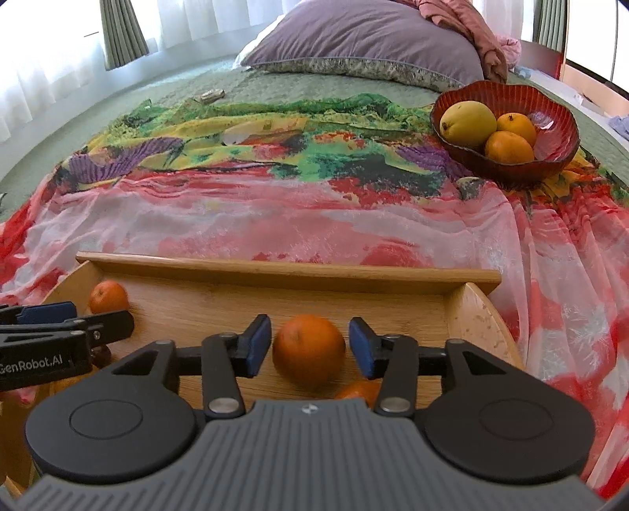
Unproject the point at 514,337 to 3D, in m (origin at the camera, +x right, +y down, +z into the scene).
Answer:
(0.132, 0.056, 0.152)

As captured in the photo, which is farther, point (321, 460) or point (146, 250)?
point (146, 250)

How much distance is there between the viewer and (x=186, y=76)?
37.81 inches

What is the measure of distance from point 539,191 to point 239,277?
13.22 inches

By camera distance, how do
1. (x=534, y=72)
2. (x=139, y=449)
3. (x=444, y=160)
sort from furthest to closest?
(x=534, y=72) → (x=444, y=160) → (x=139, y=449)

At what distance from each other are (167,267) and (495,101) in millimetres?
480

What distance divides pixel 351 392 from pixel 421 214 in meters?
0.18

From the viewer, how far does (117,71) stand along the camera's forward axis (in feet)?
3.71

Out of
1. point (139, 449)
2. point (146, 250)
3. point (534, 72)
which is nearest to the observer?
point (139, 449)

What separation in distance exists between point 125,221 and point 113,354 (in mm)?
170

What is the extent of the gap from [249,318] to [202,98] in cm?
59.6

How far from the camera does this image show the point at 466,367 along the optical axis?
0.224ft

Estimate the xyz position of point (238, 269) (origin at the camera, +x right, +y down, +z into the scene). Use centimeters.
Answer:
(-5.1, 1.3, 20.0)

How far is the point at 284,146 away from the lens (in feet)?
1.19

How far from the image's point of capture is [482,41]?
1.721ft

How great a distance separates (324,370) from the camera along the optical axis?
0.13 m

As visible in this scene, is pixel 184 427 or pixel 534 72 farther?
pixel 534 72

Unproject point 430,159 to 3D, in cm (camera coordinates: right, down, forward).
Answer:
(13.6, -10.5, 30.7)

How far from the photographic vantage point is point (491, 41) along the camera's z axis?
0.51m

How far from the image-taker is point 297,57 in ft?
2.16

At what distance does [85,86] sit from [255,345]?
164.4 centimetres

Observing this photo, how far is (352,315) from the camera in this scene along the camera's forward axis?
0.19 m

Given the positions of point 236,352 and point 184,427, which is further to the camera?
point 236,352
